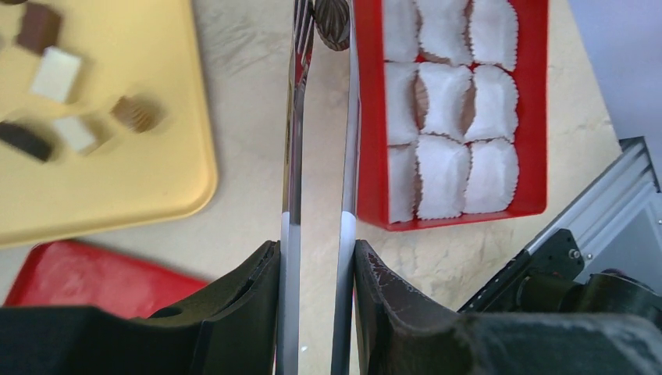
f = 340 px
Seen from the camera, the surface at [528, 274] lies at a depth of 425mm.
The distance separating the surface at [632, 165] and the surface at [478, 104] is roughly 325mm.
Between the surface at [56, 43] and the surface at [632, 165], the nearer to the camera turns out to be the surface at [56, 43].
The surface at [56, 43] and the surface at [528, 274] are 535mm apart.
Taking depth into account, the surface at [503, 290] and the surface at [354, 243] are 369mm apart.
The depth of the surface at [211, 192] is 288mm.
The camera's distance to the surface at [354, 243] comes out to 129mm.
